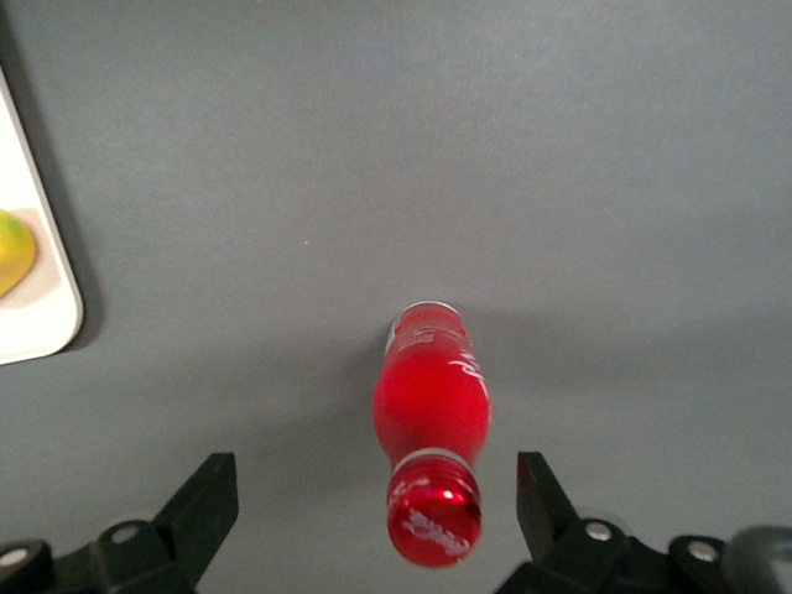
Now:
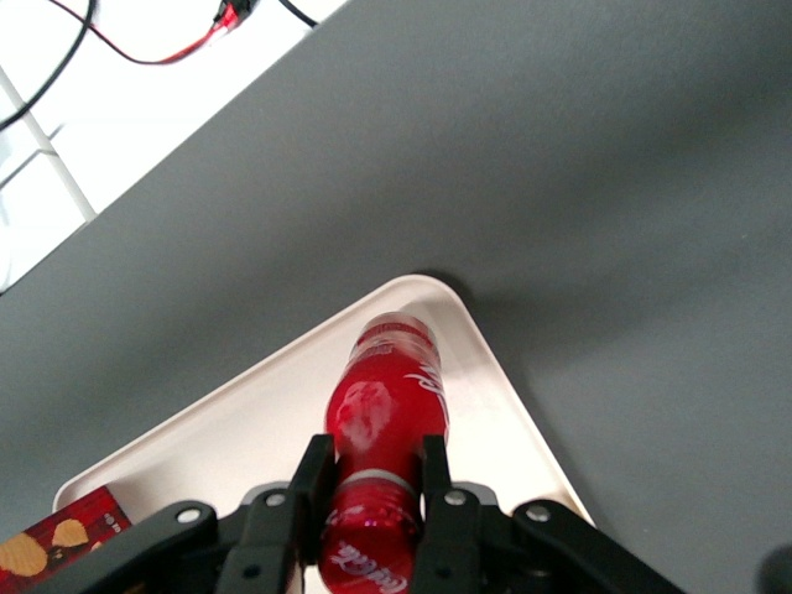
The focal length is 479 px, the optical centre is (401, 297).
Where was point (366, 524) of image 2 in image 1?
moved
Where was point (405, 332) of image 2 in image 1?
moved
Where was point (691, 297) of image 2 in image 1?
[191, 36]
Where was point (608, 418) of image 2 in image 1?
[87, 140]
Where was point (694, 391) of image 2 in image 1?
[174, 137]
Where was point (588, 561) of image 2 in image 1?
on the gripper
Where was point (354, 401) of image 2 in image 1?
moved
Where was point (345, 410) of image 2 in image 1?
moved
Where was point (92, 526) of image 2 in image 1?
out of view
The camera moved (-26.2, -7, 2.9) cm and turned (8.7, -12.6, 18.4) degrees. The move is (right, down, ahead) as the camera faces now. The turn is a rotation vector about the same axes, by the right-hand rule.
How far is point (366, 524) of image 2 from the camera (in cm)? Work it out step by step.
In image 1: it moved, so can't triangulate
Depth by eye ~ 11.2 cm
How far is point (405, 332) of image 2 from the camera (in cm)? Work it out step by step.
In image 1: it moved, so can't triangulate
Depth by eye ~ 22.5 cm
